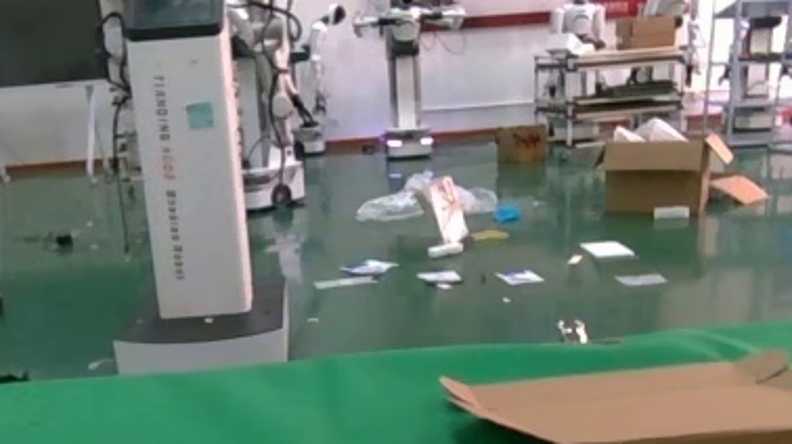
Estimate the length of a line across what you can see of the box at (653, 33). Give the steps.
Physical size: about 40.5 cm
Edges: (617, 33), (675, 33)
Size in the image = 675 - 617 = 58 px
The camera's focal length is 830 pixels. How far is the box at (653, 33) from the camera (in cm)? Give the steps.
Distance = focal length * physical size / size in the image = 830 * 40.5 / 58 = 579.6 cm
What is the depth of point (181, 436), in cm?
70.3
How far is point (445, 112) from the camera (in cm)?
657.1
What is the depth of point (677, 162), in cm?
431.7
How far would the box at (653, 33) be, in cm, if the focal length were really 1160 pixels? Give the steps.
Distance = focal length * physical size / size in the image = 1160 * 40.5 / 58 = 810.0 cm
